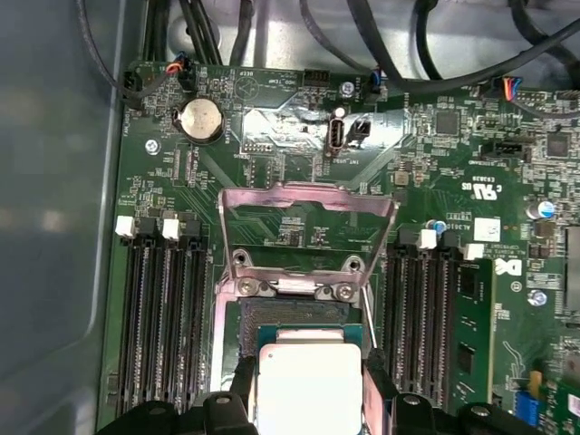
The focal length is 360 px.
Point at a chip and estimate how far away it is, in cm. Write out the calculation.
Position in the image: (446, 120)
Edges: (436, 122), (459, 122)
Span in the image = 459 - 436 = 23 px
Physical span ≈ 1.2 cm
Depth = focal length × physical span / span in the image = 360 × 1.2 / 23 = 18.8 cm
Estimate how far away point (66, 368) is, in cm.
14.7
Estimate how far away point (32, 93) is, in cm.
11.7
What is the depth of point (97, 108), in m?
0.158
